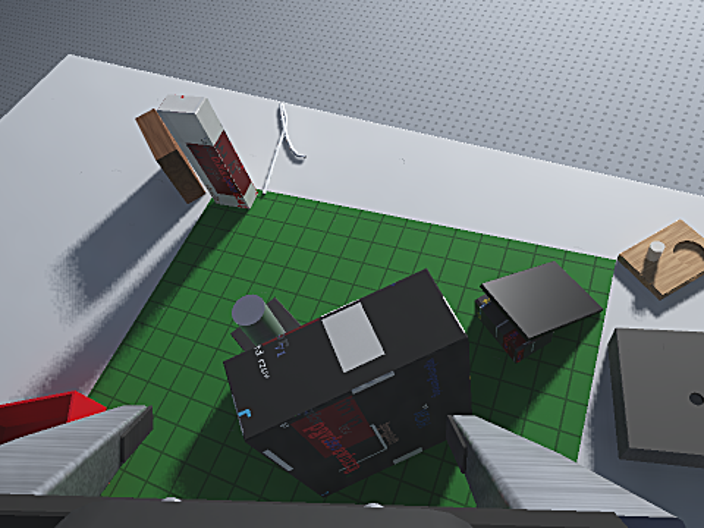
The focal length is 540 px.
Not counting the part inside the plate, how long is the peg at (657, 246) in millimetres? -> 14
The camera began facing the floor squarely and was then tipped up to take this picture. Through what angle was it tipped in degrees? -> 34
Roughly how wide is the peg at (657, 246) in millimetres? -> 10
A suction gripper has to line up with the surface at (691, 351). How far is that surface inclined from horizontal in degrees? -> 0
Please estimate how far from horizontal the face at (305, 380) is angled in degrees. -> 0
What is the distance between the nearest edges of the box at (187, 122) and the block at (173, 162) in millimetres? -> 20
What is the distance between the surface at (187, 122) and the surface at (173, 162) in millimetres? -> 83
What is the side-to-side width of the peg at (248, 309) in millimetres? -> 23
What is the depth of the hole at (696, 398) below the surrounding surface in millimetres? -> 3
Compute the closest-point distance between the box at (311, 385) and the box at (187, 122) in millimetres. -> 247
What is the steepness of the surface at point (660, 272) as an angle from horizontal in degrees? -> 0
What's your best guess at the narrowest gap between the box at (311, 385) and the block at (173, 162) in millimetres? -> 296
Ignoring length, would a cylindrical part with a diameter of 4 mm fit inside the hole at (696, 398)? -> yes
